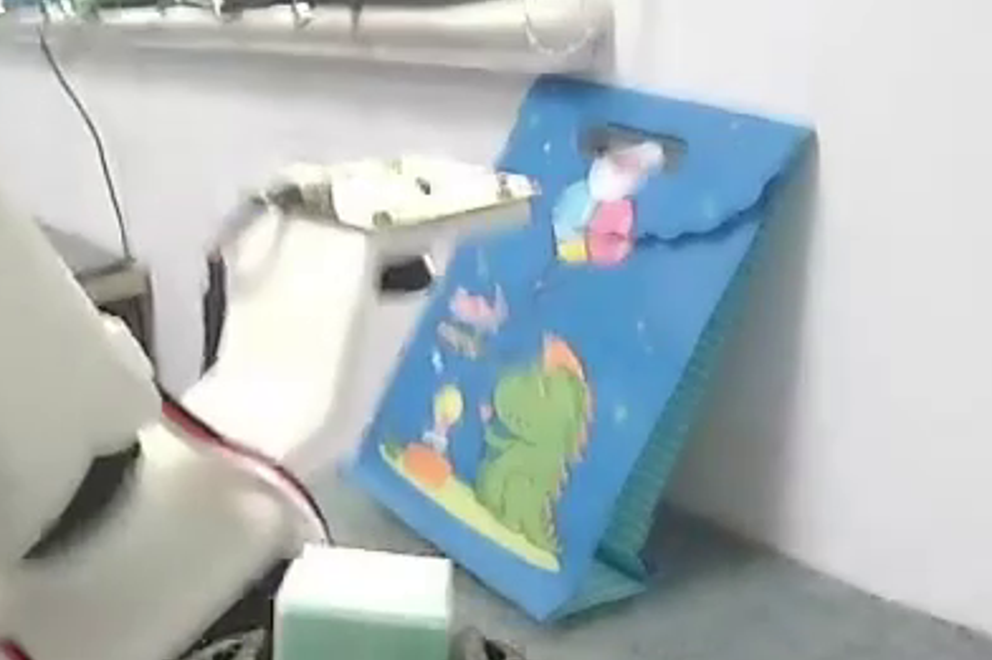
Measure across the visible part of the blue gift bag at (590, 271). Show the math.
Actual size ≈ 27.0 cm
Opposite edges: (478, 577), (656, 96)
Size in the image = √((656 - 478)² + (577 - 96)²) = 513 px
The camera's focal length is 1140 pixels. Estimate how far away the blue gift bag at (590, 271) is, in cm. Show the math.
Depth = focal length × actual size / size in the image = 1140 × 27.0 / 513 = 60.0 cm
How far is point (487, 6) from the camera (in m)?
0.718
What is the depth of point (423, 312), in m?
0.679
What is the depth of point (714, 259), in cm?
55.0
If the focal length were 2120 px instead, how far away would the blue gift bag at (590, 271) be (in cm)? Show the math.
Depth = focal length × actual size / size in the image = 2120 × 27.0 / 513 = 111.6 cm
